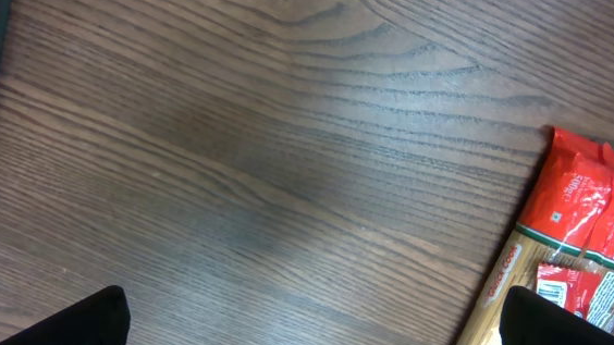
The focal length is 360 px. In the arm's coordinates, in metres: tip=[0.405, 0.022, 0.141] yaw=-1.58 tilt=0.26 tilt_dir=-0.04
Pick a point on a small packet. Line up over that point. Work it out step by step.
Small packet: at (565, 285)
Where the gripper would land: (306, 189)
Offset right in the picture ≈ 0.159 m
Offset up in the picture ≈ -0.050 m
Picture right, in the arm's axes = (cos(yaw), sin(yaw)) = (cos(-1.58), sin(-1.58)) = (-0.009, -1.000)
Picture up, in the arm's axes = (-sin(yaw), cos(yaw)) = (1.000, -0.009)
Move = offset right * picture right + offset up * picture up = 0.159 * (-0.009, -1.000) + (-0.050) * (1.000, -0.009) = (-0.051, -0.159) m
Goal = tip + move = (0.405, 0.022) + (-0.051, -0.159) = (0.354, -0.137) m
Distance to move = sqrt((-0.051)^2 + (-0.159)^2) = 0.167 m
Lined up before moving (within 0.02 m)? 0.167 >= 0.02, so no
